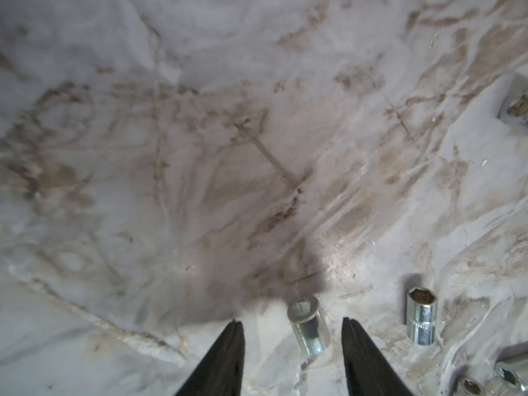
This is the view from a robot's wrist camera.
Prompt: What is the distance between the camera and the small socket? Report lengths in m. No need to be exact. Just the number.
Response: 0.10

